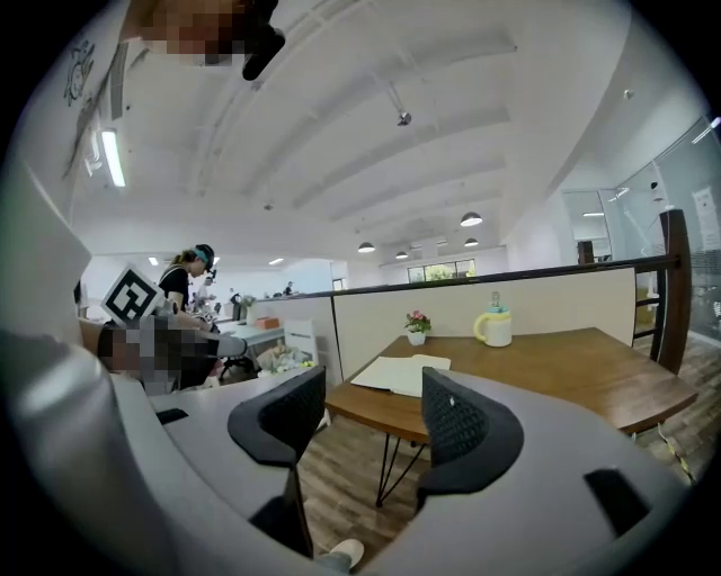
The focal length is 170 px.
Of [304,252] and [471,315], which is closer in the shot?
[471,315]

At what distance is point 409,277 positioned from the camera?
6224mm

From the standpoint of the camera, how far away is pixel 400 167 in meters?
3.264

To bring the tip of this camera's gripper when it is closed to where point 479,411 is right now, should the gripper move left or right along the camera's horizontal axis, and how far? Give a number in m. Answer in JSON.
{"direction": "right", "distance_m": 0.049}

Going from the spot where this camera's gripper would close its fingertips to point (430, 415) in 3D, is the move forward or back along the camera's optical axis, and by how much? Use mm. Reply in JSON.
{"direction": "back", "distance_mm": 29}

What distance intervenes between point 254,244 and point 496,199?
669.9cm

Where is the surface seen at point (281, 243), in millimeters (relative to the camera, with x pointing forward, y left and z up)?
(4361, 2436, 1169)

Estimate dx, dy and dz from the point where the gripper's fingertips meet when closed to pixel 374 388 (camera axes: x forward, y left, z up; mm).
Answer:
(344, -24, -249)

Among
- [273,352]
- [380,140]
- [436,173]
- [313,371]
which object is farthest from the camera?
[436,173]

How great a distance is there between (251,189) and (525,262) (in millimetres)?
6668

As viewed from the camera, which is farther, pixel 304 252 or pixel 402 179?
pixel 304 252

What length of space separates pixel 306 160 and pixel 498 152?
394.3 cm

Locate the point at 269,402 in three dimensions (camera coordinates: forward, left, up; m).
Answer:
(0.054, 0.039, -0.046)

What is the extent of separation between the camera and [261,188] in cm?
328.6

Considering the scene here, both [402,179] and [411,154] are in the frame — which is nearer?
[411,154]

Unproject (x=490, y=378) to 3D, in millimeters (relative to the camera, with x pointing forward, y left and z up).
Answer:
(383, -344, -263)

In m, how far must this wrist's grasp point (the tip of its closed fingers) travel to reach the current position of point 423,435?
0.308

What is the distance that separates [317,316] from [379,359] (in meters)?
0.801

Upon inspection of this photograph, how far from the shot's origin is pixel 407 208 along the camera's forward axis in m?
4.747

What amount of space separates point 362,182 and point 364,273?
320.5 cm

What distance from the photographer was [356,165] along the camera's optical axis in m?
3.199

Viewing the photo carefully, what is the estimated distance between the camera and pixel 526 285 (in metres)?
0.583

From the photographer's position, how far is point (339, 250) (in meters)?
5.553

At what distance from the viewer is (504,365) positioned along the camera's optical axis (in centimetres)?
42.6

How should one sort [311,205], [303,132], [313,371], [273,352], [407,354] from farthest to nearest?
1. [311,205]
2. [303,132]
3. [273,352]
4. [407,354]
5. [313,371]

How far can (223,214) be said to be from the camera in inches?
127.70

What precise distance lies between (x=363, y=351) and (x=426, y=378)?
1.059 m
